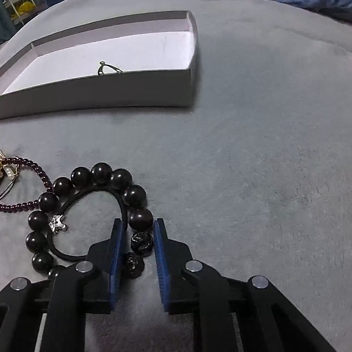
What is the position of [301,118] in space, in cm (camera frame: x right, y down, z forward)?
(11.6, -5.0, 16.4)

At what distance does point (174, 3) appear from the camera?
0.422 meters

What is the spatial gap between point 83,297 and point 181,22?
13.22 inches

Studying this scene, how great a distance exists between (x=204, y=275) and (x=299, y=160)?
115 millimetres

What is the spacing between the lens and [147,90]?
0.530 feet

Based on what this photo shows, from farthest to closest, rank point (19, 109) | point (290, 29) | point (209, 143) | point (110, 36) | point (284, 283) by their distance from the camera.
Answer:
point (290, 29)
point (110, 36)
point (19, 109)
point (209, 143)
point (284, 283)

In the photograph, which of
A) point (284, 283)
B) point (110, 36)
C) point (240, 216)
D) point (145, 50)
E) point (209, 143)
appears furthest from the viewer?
point (110, 36)

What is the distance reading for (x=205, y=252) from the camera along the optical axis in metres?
0.110

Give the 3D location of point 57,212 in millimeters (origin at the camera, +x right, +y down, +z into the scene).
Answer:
(-78, 25, 125)

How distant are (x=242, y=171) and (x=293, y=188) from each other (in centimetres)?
3.8

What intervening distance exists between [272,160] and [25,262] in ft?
0.593

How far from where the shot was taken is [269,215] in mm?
120

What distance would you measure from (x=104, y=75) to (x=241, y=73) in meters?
0.144

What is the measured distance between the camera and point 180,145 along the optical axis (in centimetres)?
15.3

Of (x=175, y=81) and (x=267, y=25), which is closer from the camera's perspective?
(x=175, y=81)

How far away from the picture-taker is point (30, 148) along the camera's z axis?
16.1cm

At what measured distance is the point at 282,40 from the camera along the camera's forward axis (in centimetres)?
26.9

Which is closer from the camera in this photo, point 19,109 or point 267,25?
point 19,109

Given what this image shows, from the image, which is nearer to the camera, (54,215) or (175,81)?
(54,215)

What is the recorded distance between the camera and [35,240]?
10.6 cm

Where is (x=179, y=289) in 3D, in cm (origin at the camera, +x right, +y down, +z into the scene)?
(0.3, 4.1, 7.1)

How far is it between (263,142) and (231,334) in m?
0.132

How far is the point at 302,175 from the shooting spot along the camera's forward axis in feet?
0.438
